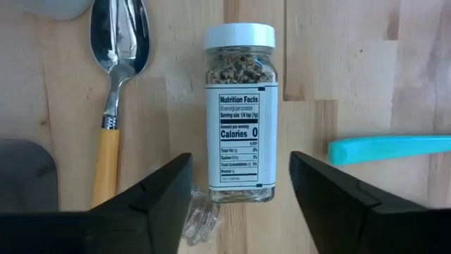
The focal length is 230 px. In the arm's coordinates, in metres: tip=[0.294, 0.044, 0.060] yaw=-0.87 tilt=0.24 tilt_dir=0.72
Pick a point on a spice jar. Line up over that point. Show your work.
Spice jar: at (242, 87)
Spot straight below the gripper: (242, 152)
Gap right in the picture ≈ 0.000 m
Gap up in the picture ≈ 0.037 m
Picture right, in the arm's axes = (cos(yaw), sin(yaw)) = (cos(-0.87), sin(-0.87)) = (0.645, -0.764)
Picture up, in the arm's axes = (-sin(yaw), cos(yaw)) = (0.764, 0.645)
Move = gap right · picture right + gap up · picture up = 0.000 · (0.645, -0.764) + 0.037 · (0.764, 0.645) = (0.028, 0.024) m
New position = tip + move = (0.294, 0.044) + (0.028, 0.024) = (0.322, 0.068) m
Distance to move = √(0.028² + 0.024²) = 0.037 m
Lined up before the move (within 0.02 m)? 0.037 ≥ 0.02, so no
